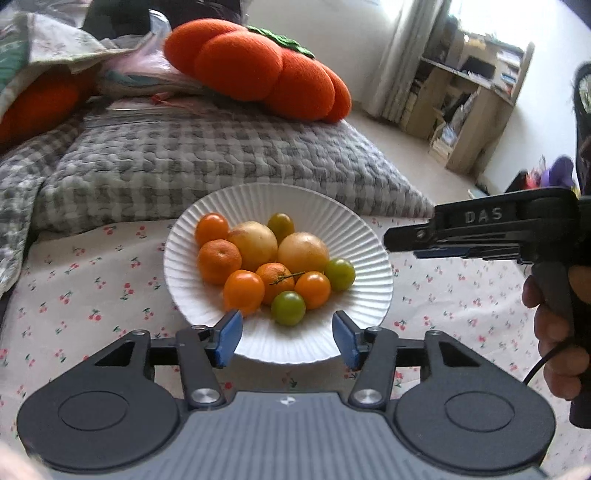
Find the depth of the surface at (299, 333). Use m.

0.211

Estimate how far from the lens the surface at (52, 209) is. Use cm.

23.0

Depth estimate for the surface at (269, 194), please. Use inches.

12.2

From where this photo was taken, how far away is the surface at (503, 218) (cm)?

9.7

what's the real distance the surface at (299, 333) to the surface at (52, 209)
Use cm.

30.5

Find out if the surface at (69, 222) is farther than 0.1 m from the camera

Yes.

